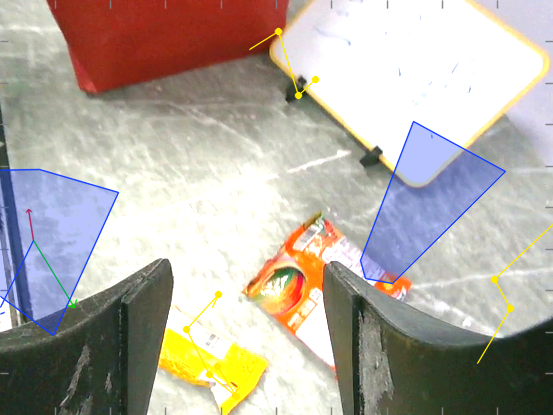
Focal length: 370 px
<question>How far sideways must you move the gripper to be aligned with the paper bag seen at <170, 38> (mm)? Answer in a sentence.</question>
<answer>The lateral move that lines the hand up with the paper bag seen at <170, 38> is 117 mm left.</answer>
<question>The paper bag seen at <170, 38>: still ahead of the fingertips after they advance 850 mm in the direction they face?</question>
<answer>no</answer>
